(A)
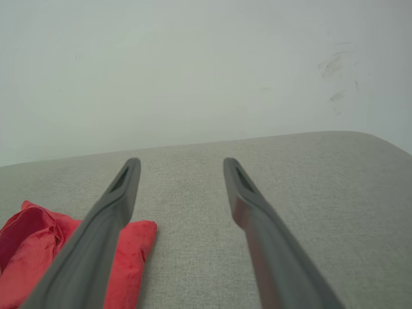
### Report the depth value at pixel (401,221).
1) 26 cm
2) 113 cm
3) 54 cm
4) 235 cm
1

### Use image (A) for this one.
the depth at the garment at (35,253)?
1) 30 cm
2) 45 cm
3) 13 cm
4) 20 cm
4

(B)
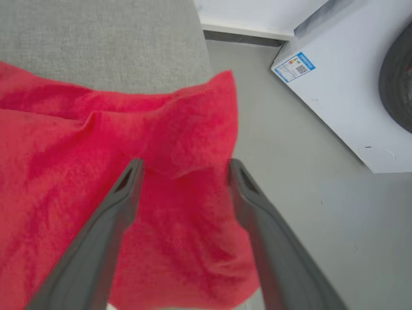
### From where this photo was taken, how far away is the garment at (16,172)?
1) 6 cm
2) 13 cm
2

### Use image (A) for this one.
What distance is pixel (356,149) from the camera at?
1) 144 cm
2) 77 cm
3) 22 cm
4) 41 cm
4

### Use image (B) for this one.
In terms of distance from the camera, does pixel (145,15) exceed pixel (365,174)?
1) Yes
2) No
2

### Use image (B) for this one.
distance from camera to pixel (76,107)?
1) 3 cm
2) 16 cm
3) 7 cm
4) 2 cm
2

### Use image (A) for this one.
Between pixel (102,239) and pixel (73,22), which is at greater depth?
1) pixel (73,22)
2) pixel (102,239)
1

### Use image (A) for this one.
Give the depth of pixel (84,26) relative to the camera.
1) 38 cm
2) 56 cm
2

